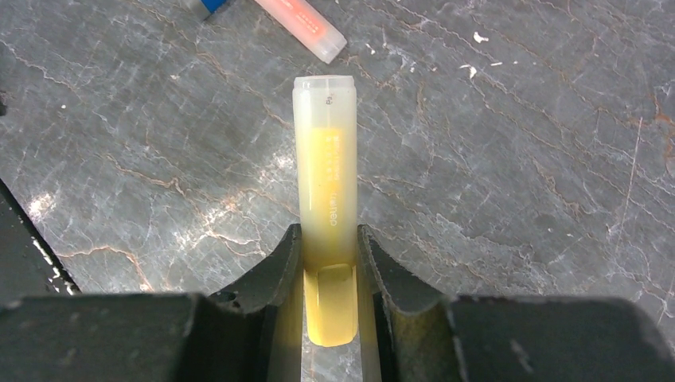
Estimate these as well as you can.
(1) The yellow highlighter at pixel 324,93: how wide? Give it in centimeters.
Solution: 2.1 centimeters
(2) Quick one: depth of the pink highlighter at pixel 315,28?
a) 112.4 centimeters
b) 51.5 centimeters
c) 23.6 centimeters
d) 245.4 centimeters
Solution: c)
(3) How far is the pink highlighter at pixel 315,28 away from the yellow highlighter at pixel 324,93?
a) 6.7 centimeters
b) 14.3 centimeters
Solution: b)
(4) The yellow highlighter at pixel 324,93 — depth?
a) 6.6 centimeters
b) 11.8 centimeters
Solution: b)
